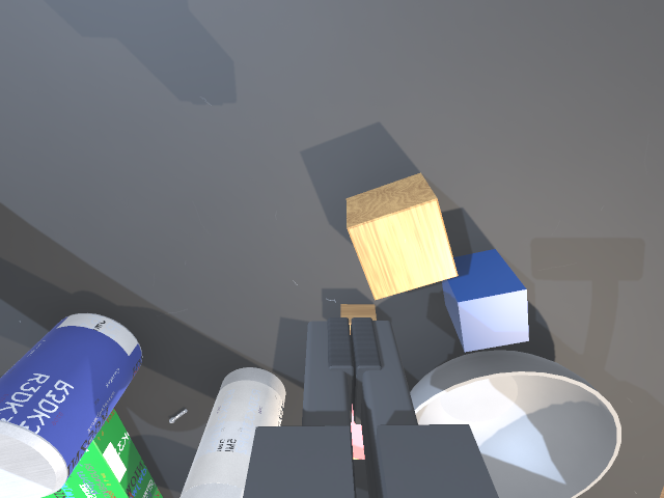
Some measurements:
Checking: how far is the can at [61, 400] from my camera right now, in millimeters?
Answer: Roughly 249 mm.
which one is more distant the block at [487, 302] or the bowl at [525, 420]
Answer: The bowl.
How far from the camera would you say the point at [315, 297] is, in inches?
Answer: Roughly 12.0 in.
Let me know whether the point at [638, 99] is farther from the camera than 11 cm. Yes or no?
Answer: Yes.
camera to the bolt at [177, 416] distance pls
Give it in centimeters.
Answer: Roughly 36.6 cm.
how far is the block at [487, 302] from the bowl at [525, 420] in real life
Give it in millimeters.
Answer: Roughly 180 mm.
